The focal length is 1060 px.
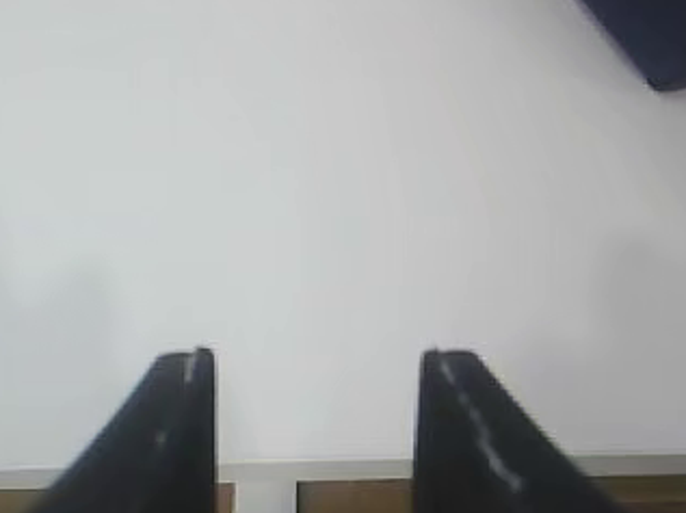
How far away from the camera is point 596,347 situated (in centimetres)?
36.7

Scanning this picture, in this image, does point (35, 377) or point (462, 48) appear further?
point (462, 48)

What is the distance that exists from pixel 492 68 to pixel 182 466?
35.4cm

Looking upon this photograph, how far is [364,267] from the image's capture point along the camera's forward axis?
0.381m

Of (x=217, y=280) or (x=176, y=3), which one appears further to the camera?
(x=176, y=3)

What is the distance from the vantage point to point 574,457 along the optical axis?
35.0 cm

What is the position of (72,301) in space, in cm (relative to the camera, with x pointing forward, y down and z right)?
(37.4, 1.6, -9.5)

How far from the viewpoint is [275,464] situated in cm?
34.7

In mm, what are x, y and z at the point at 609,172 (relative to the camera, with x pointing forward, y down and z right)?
(402, -32, 99)

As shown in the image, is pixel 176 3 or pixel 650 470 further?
pixel 176 3

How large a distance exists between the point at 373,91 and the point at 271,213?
0.227 ft

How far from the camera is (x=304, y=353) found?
0.365 meters

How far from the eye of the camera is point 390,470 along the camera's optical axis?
35.1 cm

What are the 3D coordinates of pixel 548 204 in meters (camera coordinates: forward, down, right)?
(0.395, -0.019, 0.075)

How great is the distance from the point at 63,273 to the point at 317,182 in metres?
0.098

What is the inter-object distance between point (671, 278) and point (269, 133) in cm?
15.6

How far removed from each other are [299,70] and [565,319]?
145 millimetres

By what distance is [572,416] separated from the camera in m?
0.356

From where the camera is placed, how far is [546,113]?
416mm

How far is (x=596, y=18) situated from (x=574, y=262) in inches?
4.66

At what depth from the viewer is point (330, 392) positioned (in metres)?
0.358
